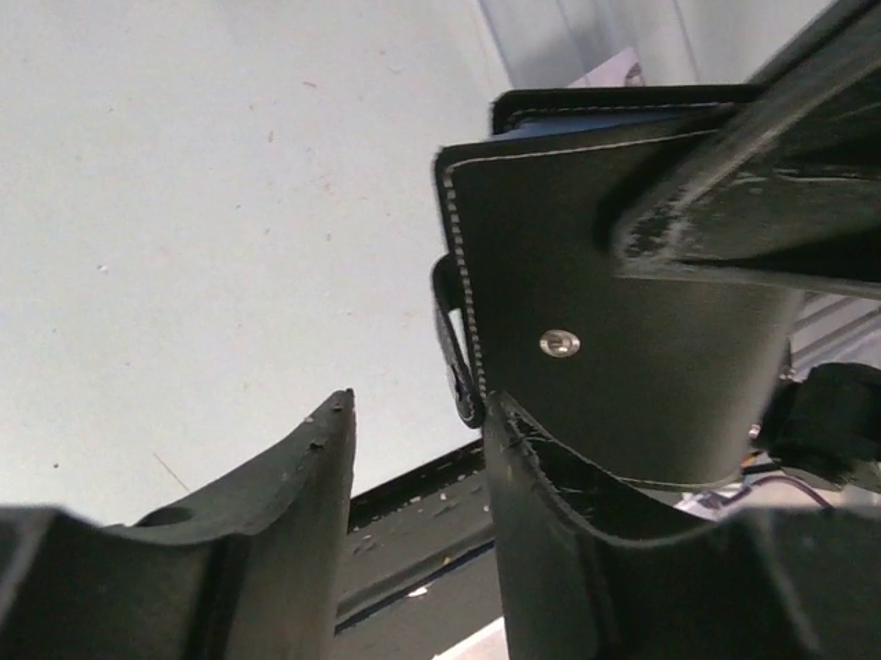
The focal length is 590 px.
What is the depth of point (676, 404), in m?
0.150
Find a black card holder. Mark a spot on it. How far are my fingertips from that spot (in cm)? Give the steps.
Where the fingertips would meet: pixel (417, 406), depth ≈ 14.9 cm
Black card holder: pixel (653, 398), depth ≈ 15.0 cm
Ahead = object depth - fingertip depth = 15.0 - 14.9 = 0.1 cm
Right of the fingertips ≈ 6.0 cm
Down from the fingertips ≈ -0.2 cm
Distance = sqrt(ahead^2 + right^2 + down^2) = sqrt(0.1^2 + 6.0^2 + (-0.2)^2) = 6.0 cm
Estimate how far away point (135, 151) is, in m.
0.292
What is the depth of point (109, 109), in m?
0.285
